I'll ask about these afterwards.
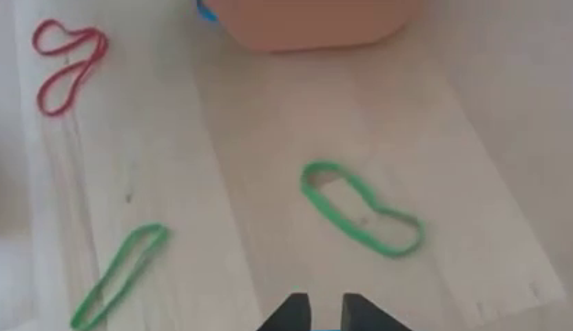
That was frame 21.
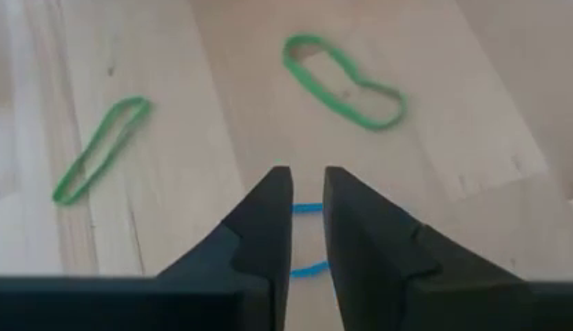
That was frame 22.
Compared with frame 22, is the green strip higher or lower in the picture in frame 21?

lower

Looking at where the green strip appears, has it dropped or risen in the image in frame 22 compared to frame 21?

risen

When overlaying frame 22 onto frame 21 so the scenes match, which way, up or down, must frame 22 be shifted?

down

